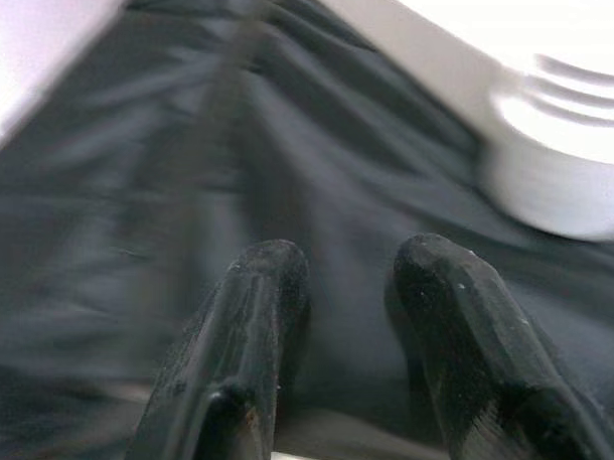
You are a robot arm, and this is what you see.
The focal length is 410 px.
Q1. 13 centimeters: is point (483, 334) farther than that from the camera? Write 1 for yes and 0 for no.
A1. 0

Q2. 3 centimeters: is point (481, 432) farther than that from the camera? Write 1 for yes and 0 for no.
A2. 1

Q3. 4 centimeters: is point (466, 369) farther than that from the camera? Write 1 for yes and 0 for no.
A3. 1

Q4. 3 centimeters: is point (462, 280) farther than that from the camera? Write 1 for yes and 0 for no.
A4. 1

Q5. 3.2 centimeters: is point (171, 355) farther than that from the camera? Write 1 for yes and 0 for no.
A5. 1

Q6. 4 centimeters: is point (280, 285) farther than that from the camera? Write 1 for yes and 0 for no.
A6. 1

